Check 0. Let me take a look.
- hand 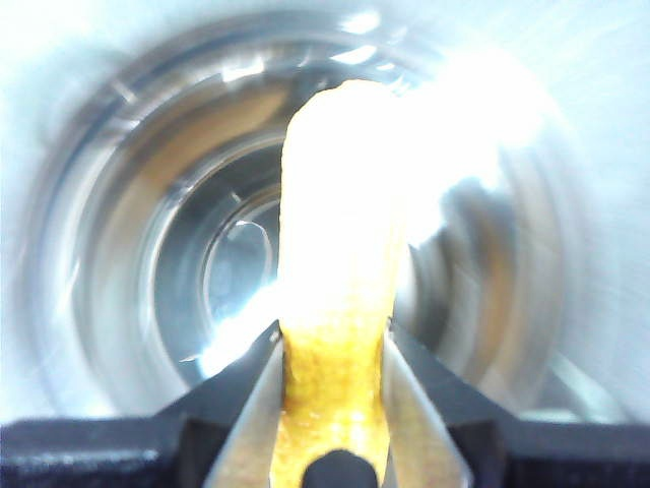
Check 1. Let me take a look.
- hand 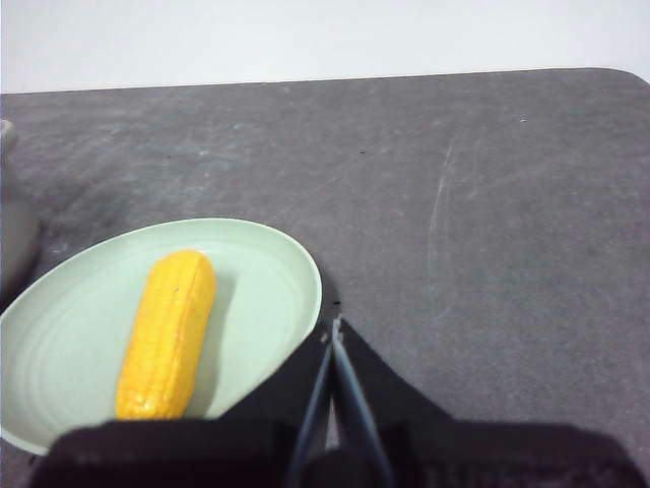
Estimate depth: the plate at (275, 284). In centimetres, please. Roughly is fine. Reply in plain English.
32 cm or so.
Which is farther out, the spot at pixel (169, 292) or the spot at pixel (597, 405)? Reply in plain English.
The spot at pixel (169, 292) is farther.
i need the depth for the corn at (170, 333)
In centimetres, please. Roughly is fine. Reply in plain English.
Approximately 25 cm.
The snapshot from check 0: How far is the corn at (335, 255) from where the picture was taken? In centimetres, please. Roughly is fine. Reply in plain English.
Around 12 cm.
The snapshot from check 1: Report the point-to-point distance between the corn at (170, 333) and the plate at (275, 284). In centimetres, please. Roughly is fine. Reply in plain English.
It's about 9 cm.
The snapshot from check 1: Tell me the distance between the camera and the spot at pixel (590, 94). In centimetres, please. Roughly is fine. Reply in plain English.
The spot at pixel (590, 94) sits about 60 cm away.
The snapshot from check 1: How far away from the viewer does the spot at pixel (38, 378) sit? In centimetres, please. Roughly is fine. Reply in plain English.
The spot at pixel (38, 378) sits about 27 cm away.
